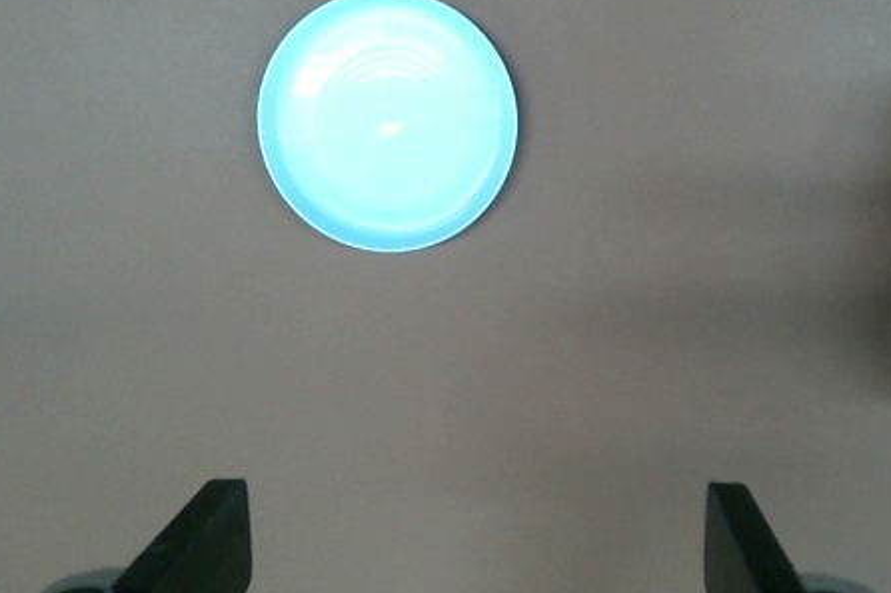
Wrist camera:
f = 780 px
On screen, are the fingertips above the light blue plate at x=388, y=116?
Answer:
No.
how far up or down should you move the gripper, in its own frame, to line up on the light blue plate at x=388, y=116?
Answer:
It's 11.2 centimeters up.
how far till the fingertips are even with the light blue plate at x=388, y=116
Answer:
41.0 centimeters ahead.
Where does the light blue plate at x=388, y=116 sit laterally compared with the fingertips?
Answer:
9.0 centimeters left, more or less.
